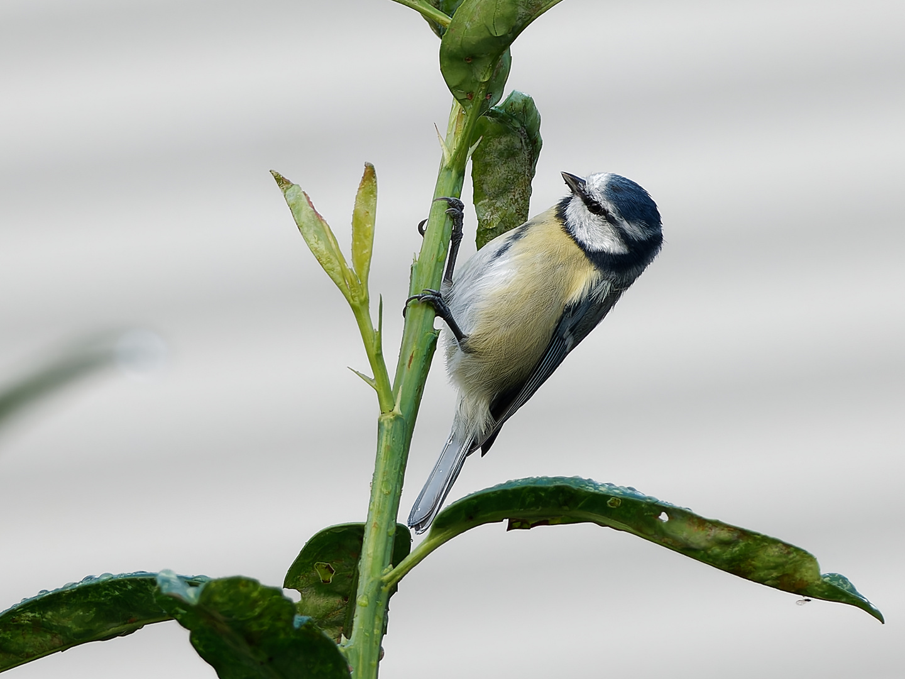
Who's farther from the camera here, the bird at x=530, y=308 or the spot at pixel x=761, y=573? the bird at x=530, y=308
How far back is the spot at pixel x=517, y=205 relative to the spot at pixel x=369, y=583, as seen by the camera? about 4.8 cm
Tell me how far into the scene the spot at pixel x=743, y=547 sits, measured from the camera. about 19.6 cm
